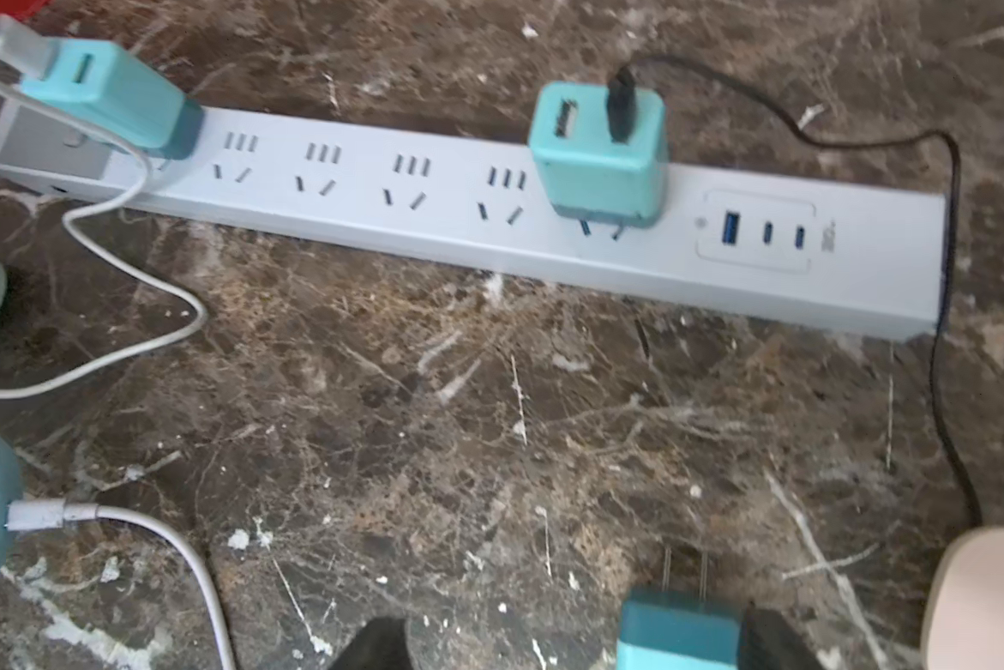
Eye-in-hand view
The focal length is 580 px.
the teal charger plug at (98, 81) breadth ... 2.8 centimetres
camera-to-teal charger plug at (98, 81) distance ... 21.8 centimetres
the grey power strip distance from viewpoint ... 20.2 centimetres
real distance the teal charger plug at (98, 81) to the grey power strip at (818, 253) ... 27.4 centimetres
